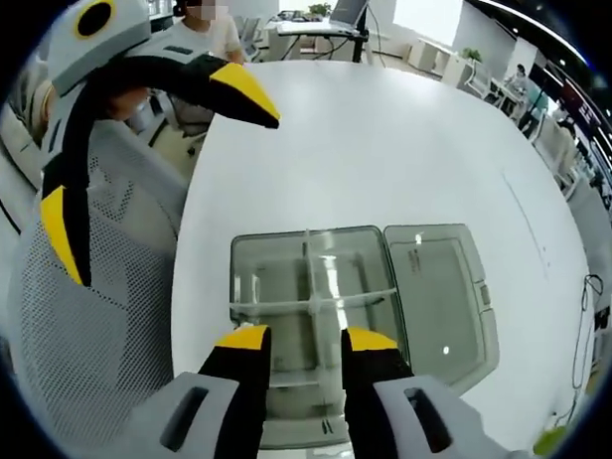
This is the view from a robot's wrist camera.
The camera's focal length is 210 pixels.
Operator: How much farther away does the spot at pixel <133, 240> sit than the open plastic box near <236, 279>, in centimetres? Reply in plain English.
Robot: Estimated 2.4 cm.
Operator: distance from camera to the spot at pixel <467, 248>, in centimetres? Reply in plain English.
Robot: It's about 17.1 cm away.
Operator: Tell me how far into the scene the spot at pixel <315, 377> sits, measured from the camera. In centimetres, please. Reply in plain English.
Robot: That's 14.3 cm.
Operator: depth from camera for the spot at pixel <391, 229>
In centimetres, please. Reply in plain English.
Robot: The spot at pixel <391, 229> sits about 16.8 cm away.
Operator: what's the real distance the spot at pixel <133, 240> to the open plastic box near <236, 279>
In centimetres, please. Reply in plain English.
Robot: Just about 13.7 cm.
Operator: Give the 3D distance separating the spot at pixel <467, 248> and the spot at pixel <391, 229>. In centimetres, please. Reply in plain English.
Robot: About 9.7 cm apart.
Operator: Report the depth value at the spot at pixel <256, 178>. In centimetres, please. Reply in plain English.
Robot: Maybe 24.3 cm.
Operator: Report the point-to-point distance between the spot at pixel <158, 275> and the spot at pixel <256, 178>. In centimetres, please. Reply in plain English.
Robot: Approximately 16.3 cm.
